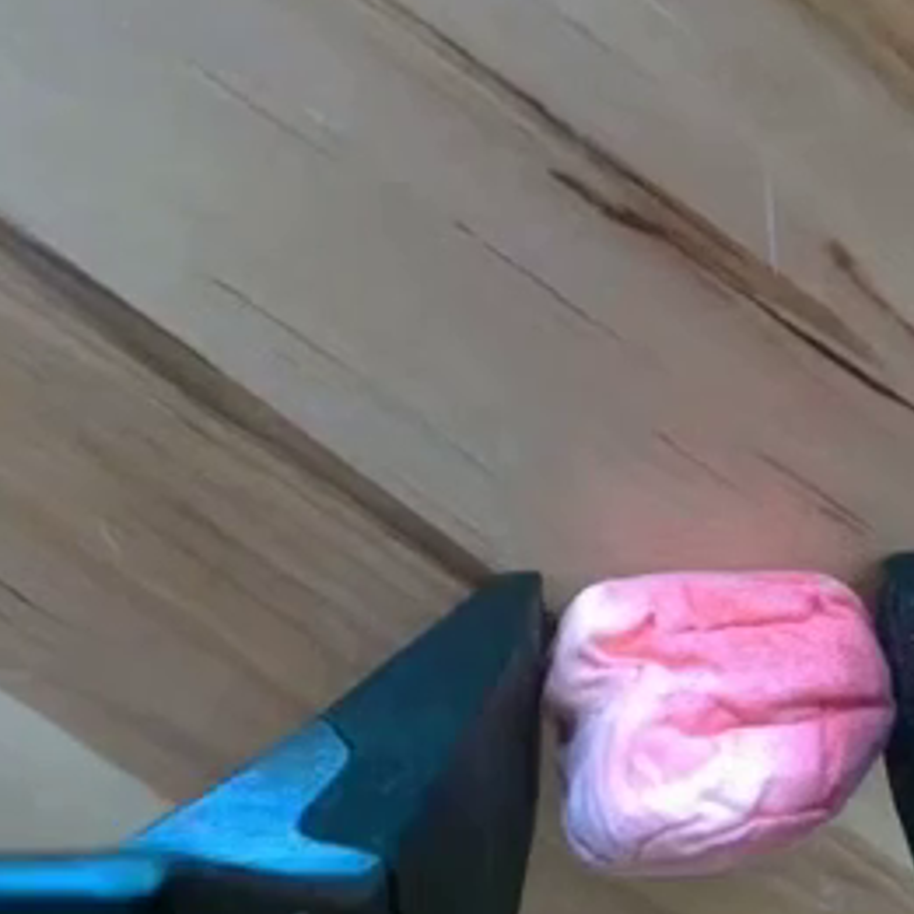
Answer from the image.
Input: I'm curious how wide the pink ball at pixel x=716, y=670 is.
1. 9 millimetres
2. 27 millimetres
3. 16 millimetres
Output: 2.
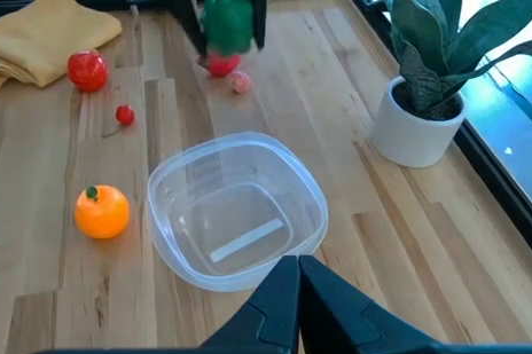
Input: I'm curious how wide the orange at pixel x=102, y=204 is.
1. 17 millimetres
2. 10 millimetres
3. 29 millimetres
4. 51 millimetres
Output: 4.
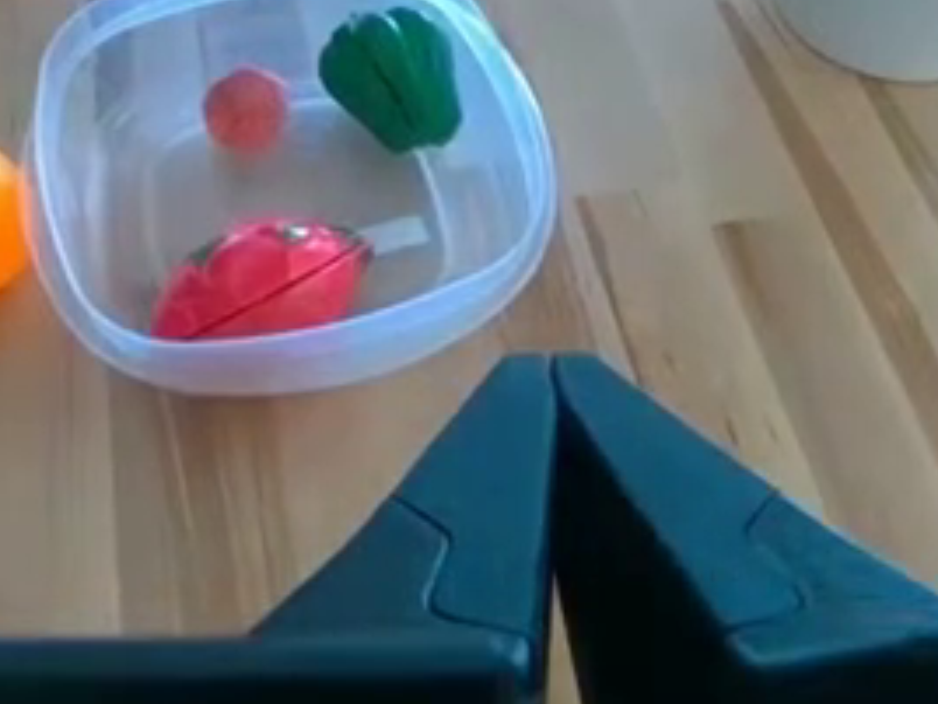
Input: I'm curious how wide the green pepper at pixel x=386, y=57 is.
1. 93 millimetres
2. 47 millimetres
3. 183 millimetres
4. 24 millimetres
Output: 2.
